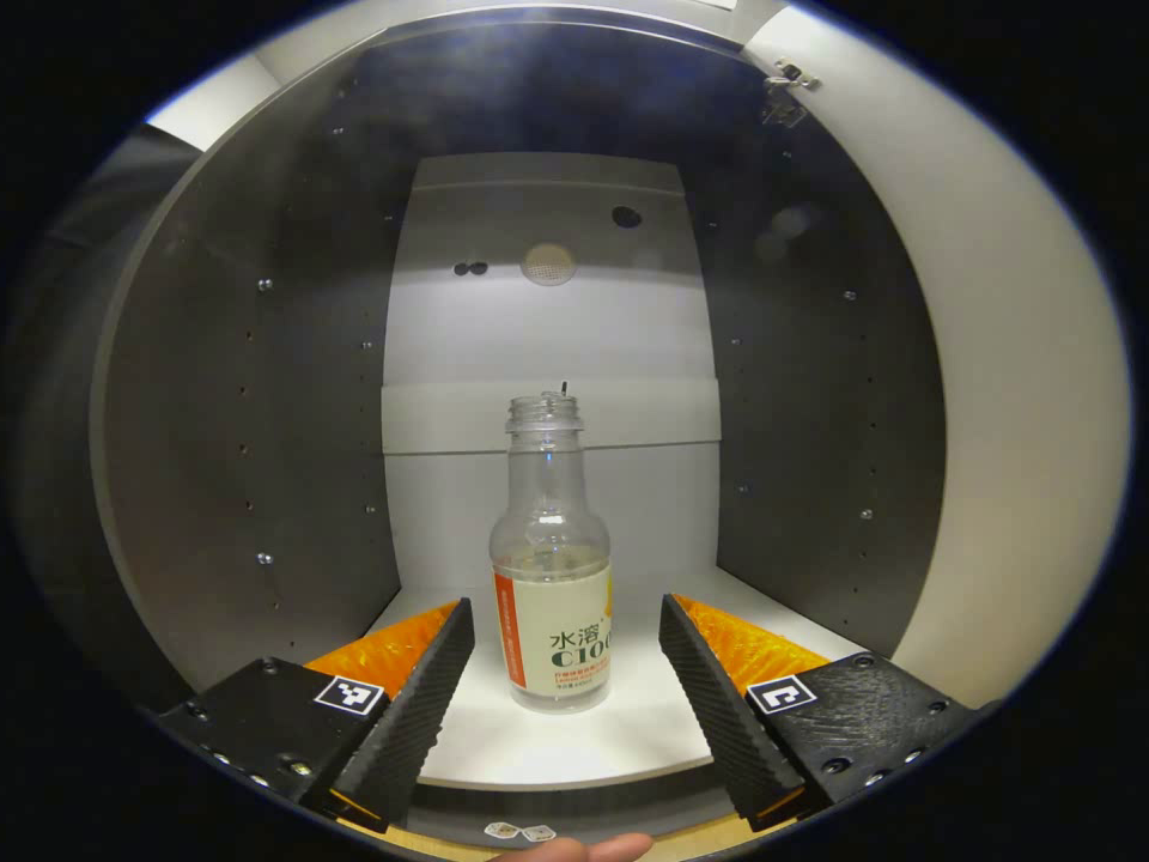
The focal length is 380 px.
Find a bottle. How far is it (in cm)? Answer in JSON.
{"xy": [551, 546], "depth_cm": 16.7}
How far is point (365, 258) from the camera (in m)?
0.27
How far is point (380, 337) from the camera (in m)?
0.33
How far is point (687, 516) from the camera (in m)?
0.39
